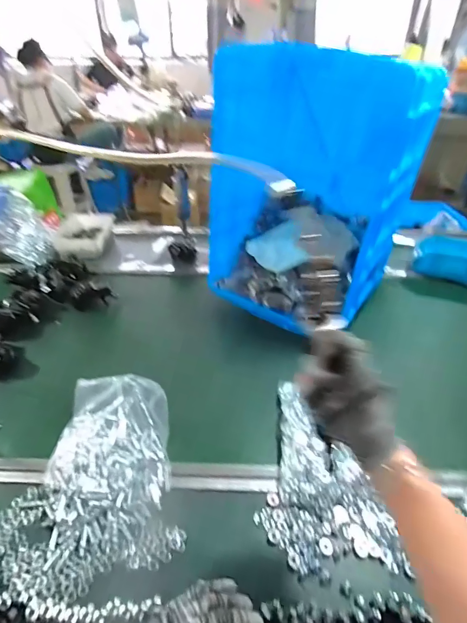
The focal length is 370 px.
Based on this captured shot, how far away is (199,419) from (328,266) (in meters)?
0.48

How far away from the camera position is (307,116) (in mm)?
884

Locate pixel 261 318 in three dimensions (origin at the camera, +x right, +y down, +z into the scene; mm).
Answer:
(70, 18, 912)

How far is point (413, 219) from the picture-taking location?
164.9cm

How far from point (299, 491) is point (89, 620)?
313 millimetres

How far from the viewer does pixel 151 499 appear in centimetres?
56.4

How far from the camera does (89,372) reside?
85.7 cm

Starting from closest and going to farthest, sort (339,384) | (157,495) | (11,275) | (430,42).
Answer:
(339,384)
(157,495)
(430,42)
(11,275)

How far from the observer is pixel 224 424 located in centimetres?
87.2

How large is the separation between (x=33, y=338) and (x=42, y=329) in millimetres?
32

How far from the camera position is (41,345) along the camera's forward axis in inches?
33.46

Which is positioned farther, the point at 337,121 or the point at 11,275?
the point at 11,275

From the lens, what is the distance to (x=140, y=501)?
56.1 cm

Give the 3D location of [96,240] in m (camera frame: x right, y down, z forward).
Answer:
(-0.432, -0.222, 1.159)

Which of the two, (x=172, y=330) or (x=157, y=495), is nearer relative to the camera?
(x=157, y=495)

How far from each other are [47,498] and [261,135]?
87.2 cm

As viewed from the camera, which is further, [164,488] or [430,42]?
[430,42]

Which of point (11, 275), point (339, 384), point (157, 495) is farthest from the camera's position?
point (11, 275)

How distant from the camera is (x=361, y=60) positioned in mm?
784

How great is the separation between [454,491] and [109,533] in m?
0.53

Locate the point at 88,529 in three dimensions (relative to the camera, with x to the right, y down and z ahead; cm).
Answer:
(-20.8, 31.2, 52.8)

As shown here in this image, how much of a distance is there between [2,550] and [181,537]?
24.8 centimetres

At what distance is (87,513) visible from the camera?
54.3cm
